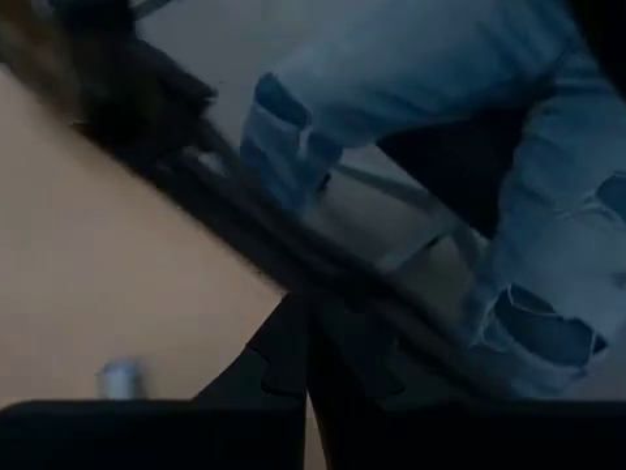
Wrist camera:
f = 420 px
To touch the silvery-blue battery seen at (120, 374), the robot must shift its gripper 4.8 cm left, 1.6 cm down and 0.5 cm back.
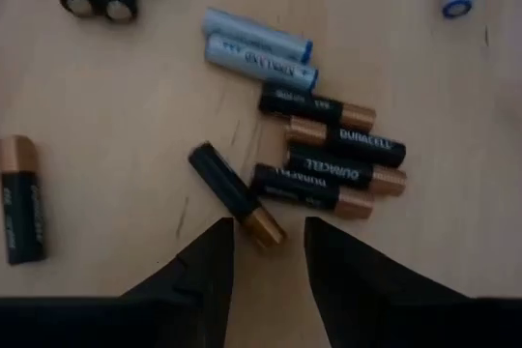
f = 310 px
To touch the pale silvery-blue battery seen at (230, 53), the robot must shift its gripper 1.3 cm left, 5.9 cm up and 2.7 cm forward.
